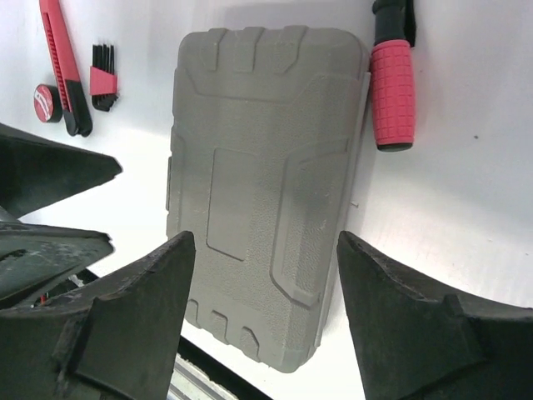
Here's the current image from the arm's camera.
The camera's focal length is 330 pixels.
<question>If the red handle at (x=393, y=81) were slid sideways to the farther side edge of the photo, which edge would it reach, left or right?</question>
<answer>left</answer>
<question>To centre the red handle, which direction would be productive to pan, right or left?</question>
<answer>right</answer>
